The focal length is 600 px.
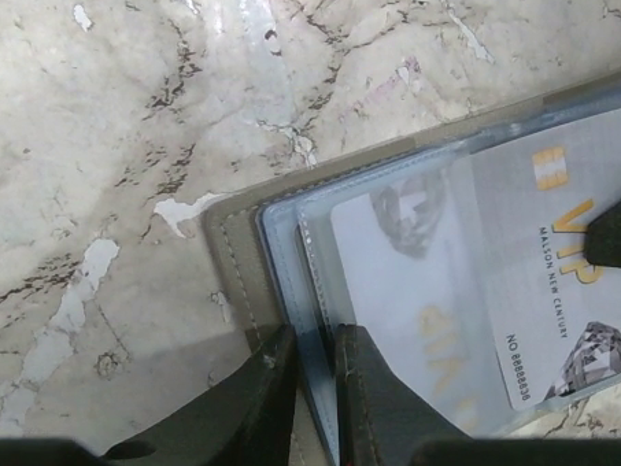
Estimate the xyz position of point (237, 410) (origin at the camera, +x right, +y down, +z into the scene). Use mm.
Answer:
(-11, 27, 88)

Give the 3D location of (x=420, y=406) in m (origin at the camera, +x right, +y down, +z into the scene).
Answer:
(0.017, 0.027, 0.090)

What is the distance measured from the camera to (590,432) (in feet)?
0.687

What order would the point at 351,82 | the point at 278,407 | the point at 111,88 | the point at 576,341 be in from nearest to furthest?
1. the point at 278,407
2. the point at 111,88
3. the point at 351,82
4. the point at 576,341

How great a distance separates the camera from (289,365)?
0.127 metres

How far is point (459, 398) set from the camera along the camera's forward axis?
16.7 cm

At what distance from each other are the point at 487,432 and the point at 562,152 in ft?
0.276

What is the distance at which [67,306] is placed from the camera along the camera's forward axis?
0.133 meters

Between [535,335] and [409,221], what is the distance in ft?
0.179

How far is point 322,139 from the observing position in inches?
5.86

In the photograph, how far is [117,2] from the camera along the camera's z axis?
0.126 m

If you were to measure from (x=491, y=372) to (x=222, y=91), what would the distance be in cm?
10.7

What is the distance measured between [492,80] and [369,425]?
0.384ft

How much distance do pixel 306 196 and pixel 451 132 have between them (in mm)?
48

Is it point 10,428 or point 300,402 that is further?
point 300,402

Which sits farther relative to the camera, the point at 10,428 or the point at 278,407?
the point at 10,428

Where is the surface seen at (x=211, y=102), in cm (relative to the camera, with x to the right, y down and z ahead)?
(-2.2, -2.9, 13.7)

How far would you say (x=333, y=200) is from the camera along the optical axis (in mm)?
146

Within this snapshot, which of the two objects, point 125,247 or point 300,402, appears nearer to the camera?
point 125,247

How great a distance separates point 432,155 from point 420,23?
0.110ft

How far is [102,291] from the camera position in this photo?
135 mm

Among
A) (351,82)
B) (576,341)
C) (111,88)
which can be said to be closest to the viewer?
(111,88)

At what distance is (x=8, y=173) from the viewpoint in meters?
0.124
